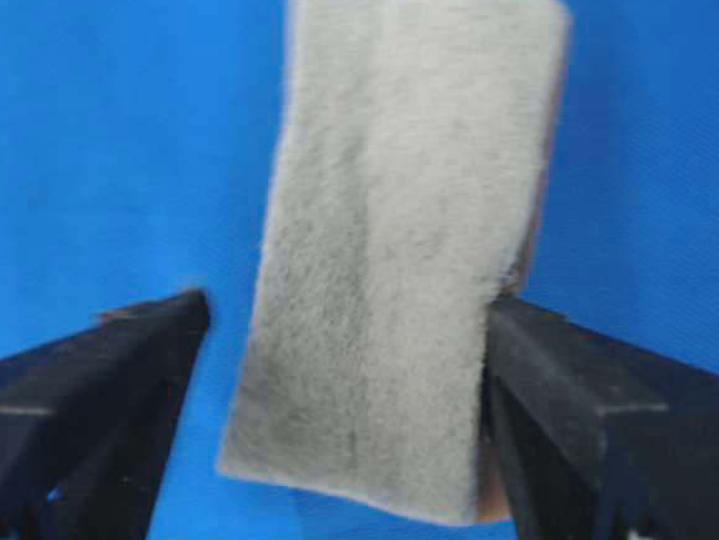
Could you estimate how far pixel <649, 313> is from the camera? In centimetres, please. approximately 18.7 centimetres
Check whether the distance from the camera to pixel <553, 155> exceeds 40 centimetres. no
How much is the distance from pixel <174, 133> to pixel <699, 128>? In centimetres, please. approximately 12.4 centimetres
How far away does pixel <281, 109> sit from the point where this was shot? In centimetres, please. approximately 19.4 centimetres
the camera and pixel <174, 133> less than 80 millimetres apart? no
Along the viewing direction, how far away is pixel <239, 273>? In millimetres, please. approximately 190 millimetres
